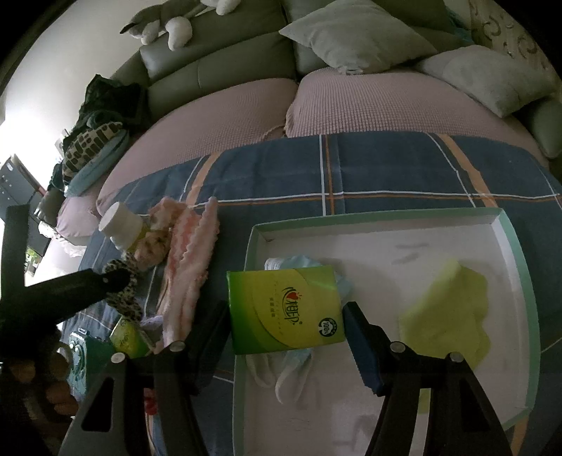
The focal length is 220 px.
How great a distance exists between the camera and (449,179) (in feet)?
0.72

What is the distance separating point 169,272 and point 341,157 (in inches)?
10.90

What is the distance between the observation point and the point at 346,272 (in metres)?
0.20

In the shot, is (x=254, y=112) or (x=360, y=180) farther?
(x=254, y=112)

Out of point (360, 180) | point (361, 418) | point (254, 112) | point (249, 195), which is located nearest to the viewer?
point (361, 418)

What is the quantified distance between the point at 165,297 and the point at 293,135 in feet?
1.23

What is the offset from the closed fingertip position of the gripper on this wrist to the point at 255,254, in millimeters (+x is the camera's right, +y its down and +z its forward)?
(-30, -29, 82)

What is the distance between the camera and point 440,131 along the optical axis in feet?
0.94

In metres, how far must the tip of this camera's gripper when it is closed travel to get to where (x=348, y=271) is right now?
0.09

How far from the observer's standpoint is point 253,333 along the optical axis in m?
0.10

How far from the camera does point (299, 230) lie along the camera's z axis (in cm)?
21.8

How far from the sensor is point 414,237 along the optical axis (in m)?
0.20

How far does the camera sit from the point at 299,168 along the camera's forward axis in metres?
0.29

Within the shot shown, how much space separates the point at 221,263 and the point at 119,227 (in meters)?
0.15

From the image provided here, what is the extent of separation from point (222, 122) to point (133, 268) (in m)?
0.44

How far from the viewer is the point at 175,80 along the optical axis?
0.69 m

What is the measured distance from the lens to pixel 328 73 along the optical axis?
0.53 m

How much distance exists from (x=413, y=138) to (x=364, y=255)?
243mm

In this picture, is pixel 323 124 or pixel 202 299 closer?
pixel 202 299

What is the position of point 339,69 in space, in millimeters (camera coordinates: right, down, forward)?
(171, -560, 493)

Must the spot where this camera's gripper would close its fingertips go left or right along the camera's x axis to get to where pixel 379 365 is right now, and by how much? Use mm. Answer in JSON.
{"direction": "right", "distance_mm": 33}

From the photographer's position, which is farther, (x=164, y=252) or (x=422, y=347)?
(x=164, y=252)

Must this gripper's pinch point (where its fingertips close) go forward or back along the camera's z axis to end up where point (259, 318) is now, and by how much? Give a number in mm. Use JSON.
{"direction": "back", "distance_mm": 24}

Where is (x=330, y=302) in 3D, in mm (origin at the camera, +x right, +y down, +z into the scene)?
(25, 30, 112)

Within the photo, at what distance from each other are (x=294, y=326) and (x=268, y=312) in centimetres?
1.5

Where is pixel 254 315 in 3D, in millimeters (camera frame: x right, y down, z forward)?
(-15, 35, 106)

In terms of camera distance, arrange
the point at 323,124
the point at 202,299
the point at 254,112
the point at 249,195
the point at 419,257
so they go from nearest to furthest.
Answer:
the point at 419,257 < the point at 202,299 < the point at 249,195 < the point at 323,124 < the point at 254,112
